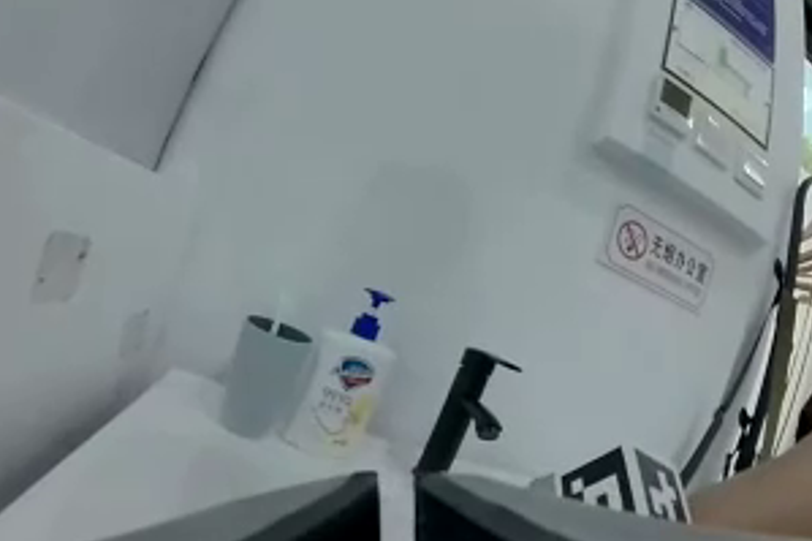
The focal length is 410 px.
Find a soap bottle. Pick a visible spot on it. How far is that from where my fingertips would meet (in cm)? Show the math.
Where the fingertips would meet: at (426, 467), depth ≈ 11.0 cm
Soap bottle: at (354, 365), depth ≈ 44.8 cm
Forward = object depth − fingertip depth = 44.8 − 11.0 = 33.8 cm
Right of the fingertips ≈ -5.6 cm
Down from the fingertips ≈ 4.3 cm
Straight-line distance = √(forward² + right² + down²) = √(33.8² + (-5.6)² + 4.3²) = 34.5 cm
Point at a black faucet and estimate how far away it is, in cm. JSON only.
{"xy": [463, 409], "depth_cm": 48.3}
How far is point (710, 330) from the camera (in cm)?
67.3
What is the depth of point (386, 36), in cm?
56.8
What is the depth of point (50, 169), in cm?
23.7
